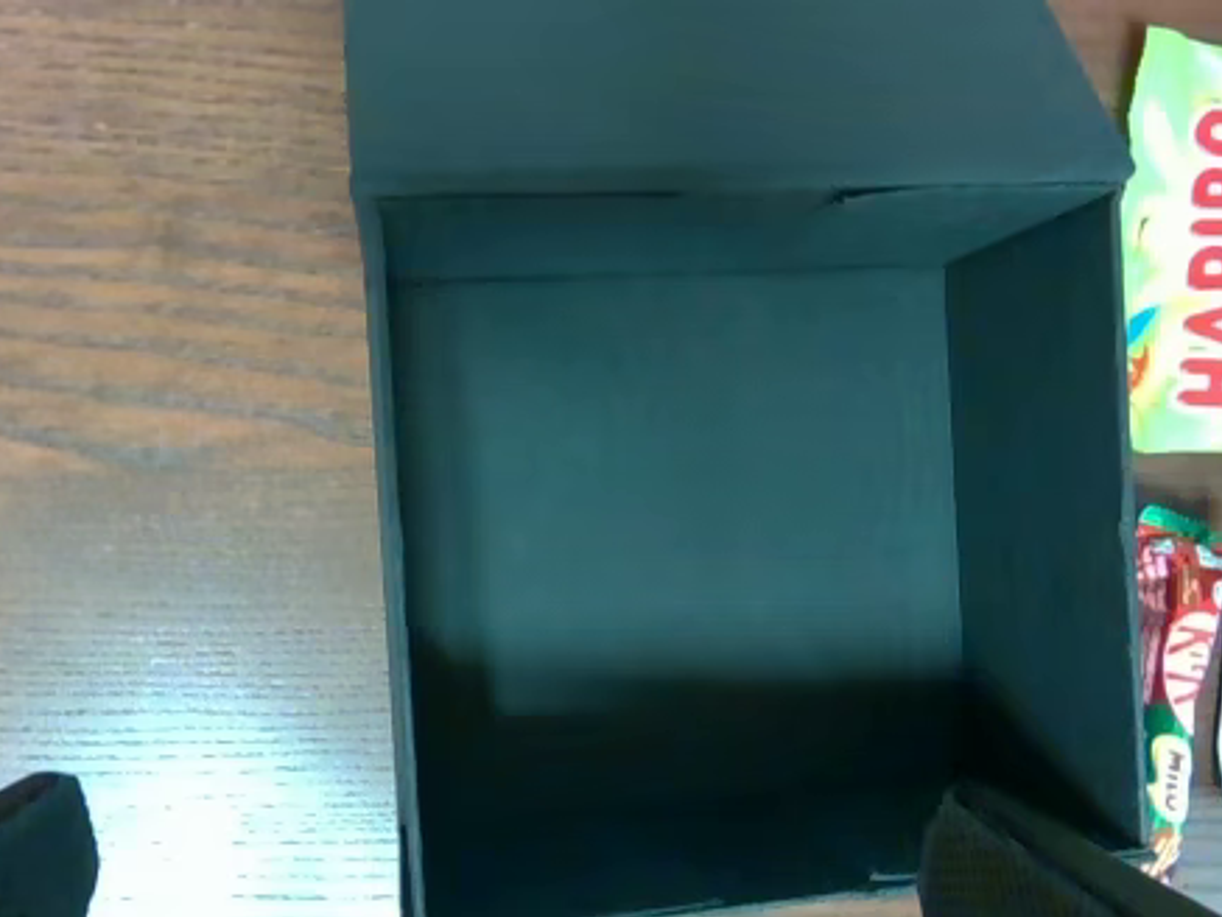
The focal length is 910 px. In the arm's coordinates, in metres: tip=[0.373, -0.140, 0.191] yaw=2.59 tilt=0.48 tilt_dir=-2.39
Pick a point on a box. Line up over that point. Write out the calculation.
Box: at (739, 211)
Spot straight below the gripper: (412, 611)
Error right in the picture ≈ 0.080 m
Error up in the picture ≈ 0.110 m
Picture right, in the arm's axes = (cos(yaw), sin(yaw)) = (cos(2.59), sin(2.59)) = (-0.852, 0.524)
Picture up, in the arm's axes = (-sin(yaw), cos(yaw)) = (-0.524, -0.852)
Move = error right × picture right + error up × picture up = 0.080 × (-0.852, 0.524) + 0.110 × (-0.524, -0.852) = (-0.126, -0.052) m
Goal = tip + move = (0.373, -0.140) + (-0.126, -0.052) = (0.247, -0.192) m
Length of the move = √((-0.126)² + (-0.052)²) = 0.136 m
Lined up already (within 0.02 m)? 0.136 ≥ 0.02, so no
